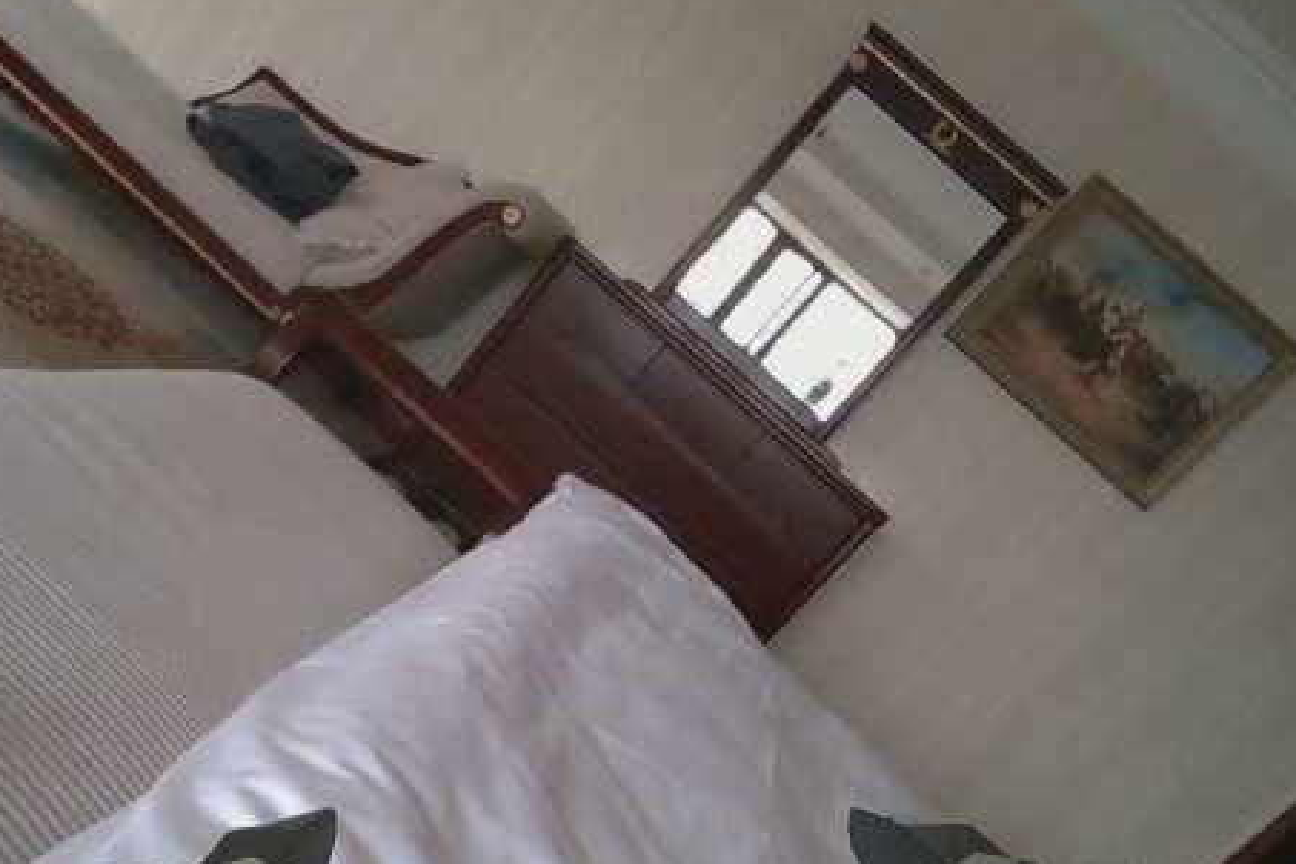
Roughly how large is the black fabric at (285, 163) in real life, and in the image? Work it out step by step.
True size ≈ 43.5 cm
Opposite edges: (208, 101), (330, 200)
Size in the image = √((330 - 208)² + (200 - 101)²) = 157 px
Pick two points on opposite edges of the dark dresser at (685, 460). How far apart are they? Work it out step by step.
True size ≈ 113.8 cm
Opposite edges: (507, 316), (829, 577)
Size in the image = √((829 - 507)² + (577 - 316)²) = 414 px
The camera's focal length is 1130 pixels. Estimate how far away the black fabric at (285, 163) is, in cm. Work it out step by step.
Depth = focal length · true size / size in the image = 1130 · 43.5 / 157 = 313.1 cm
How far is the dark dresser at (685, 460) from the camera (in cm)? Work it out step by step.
Depth = focal length · true size / size in the image = 1130 · 113.8 / 414 = 310.6 cm
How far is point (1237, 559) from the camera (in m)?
3.336
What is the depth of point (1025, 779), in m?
3.543
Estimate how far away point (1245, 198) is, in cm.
317.8
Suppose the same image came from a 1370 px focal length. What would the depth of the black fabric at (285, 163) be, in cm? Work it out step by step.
Depth = focal length · true size / size in the image = 1370 · 43.5 / 157 = 379.6 cm
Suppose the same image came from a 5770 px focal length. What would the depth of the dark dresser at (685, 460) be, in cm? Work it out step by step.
Depth = focal length · true size / size in the image = 5770 · 113.8 / 414 = 1586.1 cm
